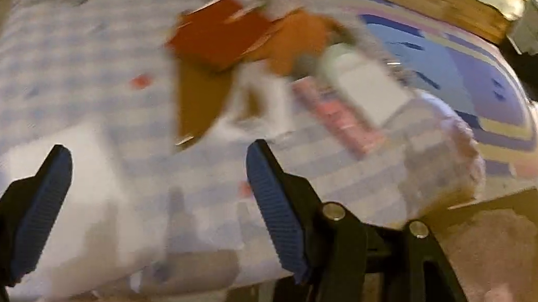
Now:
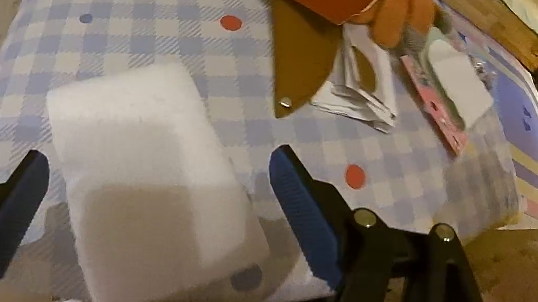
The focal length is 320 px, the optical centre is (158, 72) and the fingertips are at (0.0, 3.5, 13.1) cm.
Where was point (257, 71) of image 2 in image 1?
[163, 117]
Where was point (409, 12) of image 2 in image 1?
[302, 40]
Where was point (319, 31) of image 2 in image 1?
[216, 74]
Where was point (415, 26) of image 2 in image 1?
[306, 51]
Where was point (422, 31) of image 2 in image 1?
[313, 54]
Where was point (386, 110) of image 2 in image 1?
[281, 129]
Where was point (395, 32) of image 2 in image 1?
[286, 62]
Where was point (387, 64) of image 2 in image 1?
[283, 89]
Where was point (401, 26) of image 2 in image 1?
[292, 54]
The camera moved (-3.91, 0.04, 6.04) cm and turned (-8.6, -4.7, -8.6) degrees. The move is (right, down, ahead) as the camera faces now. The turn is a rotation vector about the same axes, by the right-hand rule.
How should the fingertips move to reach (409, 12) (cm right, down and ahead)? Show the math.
Same point in image 1: (302, 40)
Lens distortion: too large to triangulate
Depth: about 18.7 cm
Right of the camera: about 19.4 cm
Down from the camera: about -4.6 cm
Offset = (right, down, depth) - fingertips = (19.4, -4.6, 18.7) - (0.0, 3.5, 13.1) = (19.4, -8.1, 5.6) cm
Between the fingers? no
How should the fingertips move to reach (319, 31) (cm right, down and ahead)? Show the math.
Same point in image 1: (216, 74)
Lens distortion: too large to triangulate
Depth: about 19.6 cm
Right of the camera: about 10.9 cm
Down from the camera: about -2.8 cm
Offset = (right, down, depth) - fingertips = (10.9, -2.8, 19.6) - (0.0, 3.5, 13.1) = (10.9, -6.3, 6.5) cm
Between the fingers? no
